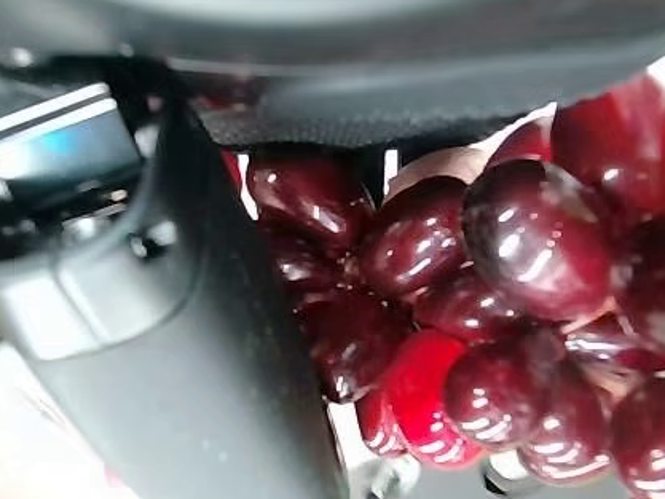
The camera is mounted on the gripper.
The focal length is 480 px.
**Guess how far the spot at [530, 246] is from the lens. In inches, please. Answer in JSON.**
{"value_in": 3.2}

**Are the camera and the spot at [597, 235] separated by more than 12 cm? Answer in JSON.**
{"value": false}

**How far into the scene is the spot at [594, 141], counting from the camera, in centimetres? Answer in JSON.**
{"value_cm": 9.3}

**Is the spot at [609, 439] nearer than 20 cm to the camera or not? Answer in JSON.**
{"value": true}

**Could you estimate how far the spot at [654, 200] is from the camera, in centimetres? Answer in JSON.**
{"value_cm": 9.0}

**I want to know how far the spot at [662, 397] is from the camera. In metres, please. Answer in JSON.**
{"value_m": 0.090}

